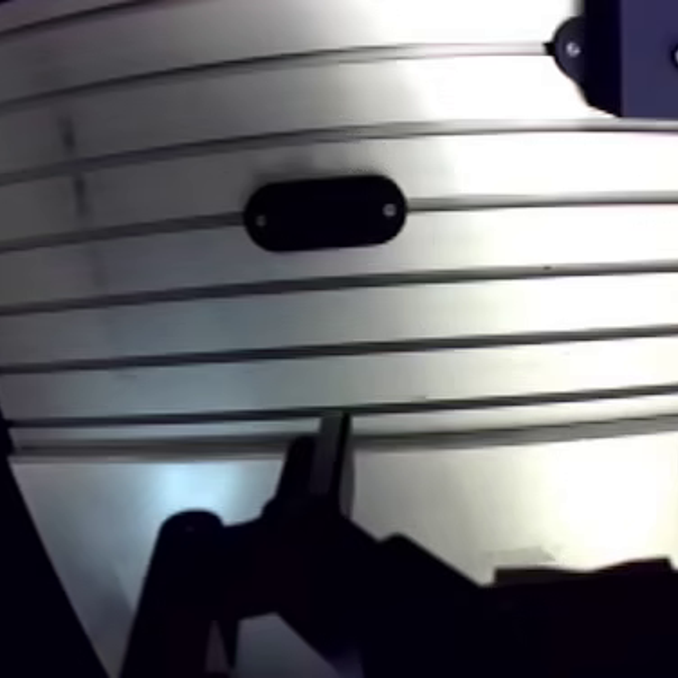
Can I get the width of the holder at pixel x=323, y=213?
(A) 46 mm
(B) 75 mm
(C) 28 mm
(D) 123 mm
A

What's your best estimate of how long the holder at pixel x=323, y=213 is?
(A) 332 mm
(B) 105 mm
(C) 59 mm
(D) 187 mm
B

Please report the distance between the lens and the block at pixel x=662, y=56.
(A) 230 mm
(B) 334 mm
B

